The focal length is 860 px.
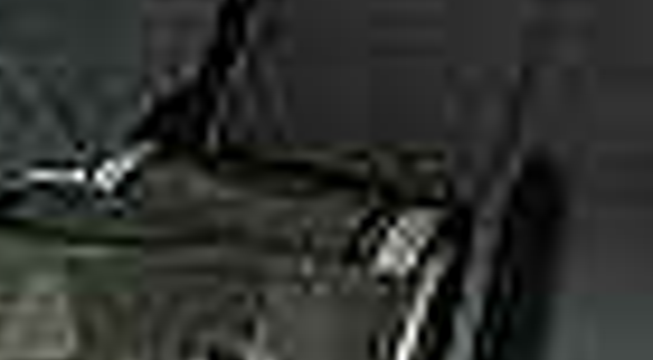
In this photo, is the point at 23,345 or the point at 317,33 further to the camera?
the point at 317,33

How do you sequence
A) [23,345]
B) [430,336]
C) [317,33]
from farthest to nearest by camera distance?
[317,33] → [430,336] → [23,345]

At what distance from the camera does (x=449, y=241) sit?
364 mm

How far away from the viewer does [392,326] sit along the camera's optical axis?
0.338 meters

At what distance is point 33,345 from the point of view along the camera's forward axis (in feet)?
0.581

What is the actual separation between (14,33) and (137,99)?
0.121m

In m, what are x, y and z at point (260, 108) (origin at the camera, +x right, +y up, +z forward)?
(-0.040, 0.043, 0.514)

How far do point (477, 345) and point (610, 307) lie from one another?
0.202 feet

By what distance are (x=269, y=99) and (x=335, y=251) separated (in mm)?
181

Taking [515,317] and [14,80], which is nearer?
[515,317]

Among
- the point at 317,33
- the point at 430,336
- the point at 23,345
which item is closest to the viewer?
the point at 23,345

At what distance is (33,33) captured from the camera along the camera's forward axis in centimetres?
55.9

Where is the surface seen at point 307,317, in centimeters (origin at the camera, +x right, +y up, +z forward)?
(-0.6, -4.7, 29.7)

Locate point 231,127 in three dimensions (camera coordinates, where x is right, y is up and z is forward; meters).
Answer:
(-0.057, 0.032, 0.518)

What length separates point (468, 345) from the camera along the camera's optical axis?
0.370 meters

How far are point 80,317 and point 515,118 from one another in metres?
0.277

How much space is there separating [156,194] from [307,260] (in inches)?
4.84

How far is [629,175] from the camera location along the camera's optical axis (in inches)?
15.59

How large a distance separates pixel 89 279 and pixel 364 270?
14.5 centimetres

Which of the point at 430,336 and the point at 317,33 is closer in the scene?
the point at 430,336

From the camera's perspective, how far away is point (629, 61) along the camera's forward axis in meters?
0.405

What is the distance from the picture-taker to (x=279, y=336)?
0.285m

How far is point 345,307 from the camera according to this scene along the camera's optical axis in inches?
12.29
